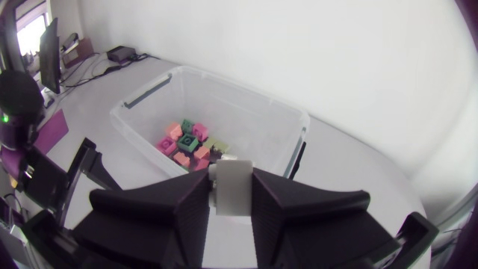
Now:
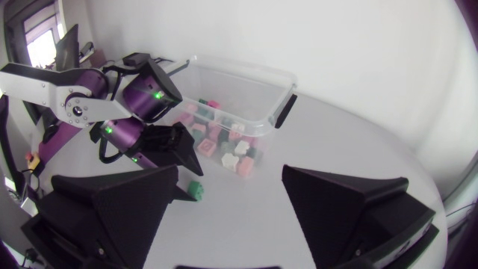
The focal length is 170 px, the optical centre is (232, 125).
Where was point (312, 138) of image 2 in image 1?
[312, 171]
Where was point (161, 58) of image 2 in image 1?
[147, 54]
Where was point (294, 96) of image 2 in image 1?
[304, 144]
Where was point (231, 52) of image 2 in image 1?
[224, 56]
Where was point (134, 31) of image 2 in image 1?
[121, 22]
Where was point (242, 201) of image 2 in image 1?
[232, 248]
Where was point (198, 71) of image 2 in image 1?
[182, 85]
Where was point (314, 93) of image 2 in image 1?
[315, 111]
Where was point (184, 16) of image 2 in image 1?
[173, 10]
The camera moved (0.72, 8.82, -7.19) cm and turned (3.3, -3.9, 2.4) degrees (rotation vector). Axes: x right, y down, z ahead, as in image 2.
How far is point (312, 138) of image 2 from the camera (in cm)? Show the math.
Match in image 1: (312, 171)
Lens distortion: too large to triangulate
Estimated depth ≈ 42.3 cm
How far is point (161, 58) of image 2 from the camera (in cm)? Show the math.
Match in image 1: (147, 54)
Lens distortion: too large to triangulate
Estimated depth ≈ 94.4 cm
